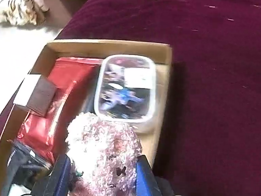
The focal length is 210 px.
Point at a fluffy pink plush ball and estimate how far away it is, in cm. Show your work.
Pixel: (103, 161)
Edge pixels: (74, 165), (136, 162)
Apparent size = √((136 − 74)² + (165 − 162)²) = 62 px
True size ≈ 3.2 cm
Distance = focal length × true size / apparent size = 210 × 3.2 / 62 = 10.8 cm
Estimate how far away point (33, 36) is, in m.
1.851
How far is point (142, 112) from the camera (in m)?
0.226
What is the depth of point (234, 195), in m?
0.173
